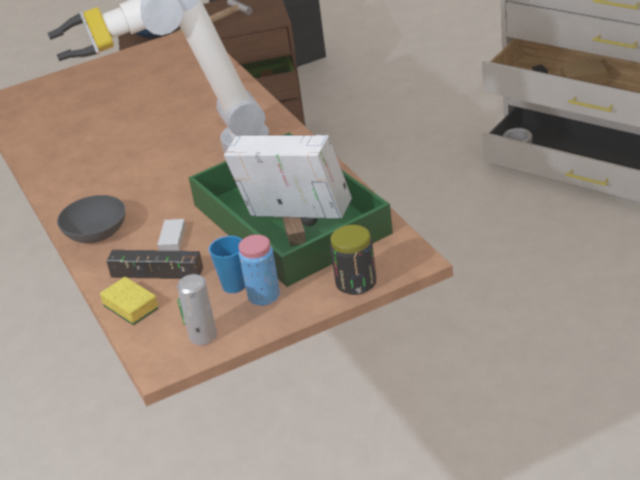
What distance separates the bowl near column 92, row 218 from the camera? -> From the viewpoint of this photo, the bowl near column 92, row 218 is 2.60 metres away.
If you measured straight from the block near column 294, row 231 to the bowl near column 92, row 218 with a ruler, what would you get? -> The 3D distance between the block near column 294, row 231 and the bowl near column 92, row 218 comes to 0.48 metres.
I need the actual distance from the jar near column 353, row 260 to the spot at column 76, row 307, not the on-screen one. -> Taking depth into account, the jar near column 353, row 260 and the spot at column 76, row 307 are 1.74 metres apart.
